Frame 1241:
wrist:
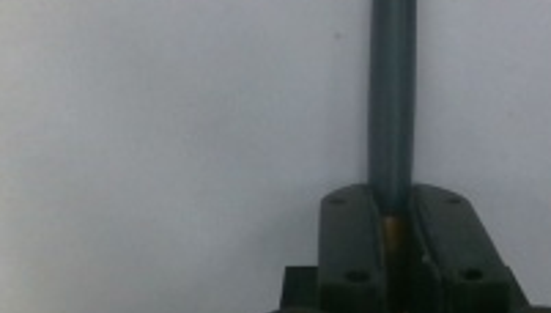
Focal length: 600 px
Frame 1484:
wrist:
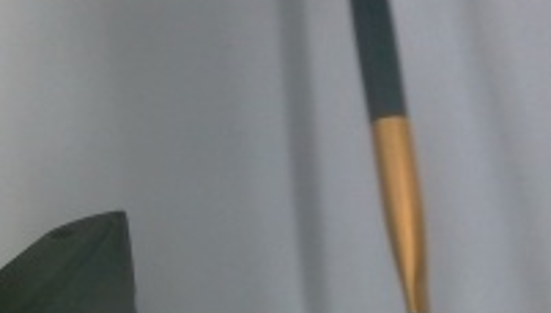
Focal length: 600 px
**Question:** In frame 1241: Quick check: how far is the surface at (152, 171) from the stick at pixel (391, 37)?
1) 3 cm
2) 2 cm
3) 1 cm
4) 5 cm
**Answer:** 4)

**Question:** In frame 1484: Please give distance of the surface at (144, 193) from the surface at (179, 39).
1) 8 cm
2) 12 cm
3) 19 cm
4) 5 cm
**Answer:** 4)

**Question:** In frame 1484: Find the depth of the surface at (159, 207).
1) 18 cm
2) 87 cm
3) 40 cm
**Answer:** 1)

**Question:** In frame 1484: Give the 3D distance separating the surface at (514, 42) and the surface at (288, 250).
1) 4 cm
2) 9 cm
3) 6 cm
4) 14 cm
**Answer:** 2)

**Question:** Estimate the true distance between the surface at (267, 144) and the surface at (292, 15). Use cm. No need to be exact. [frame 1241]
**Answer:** 2 cm

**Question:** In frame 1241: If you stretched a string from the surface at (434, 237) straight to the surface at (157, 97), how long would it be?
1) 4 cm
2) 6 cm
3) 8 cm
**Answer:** 2)

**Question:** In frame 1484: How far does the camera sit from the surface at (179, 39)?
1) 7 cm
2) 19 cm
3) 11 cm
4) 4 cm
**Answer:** 2)

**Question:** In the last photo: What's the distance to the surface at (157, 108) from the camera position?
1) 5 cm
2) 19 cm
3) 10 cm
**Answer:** 2)

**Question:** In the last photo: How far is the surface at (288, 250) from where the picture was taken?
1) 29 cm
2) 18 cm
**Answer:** 2)

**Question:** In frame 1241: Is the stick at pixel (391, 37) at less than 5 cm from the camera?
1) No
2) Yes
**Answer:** 1)

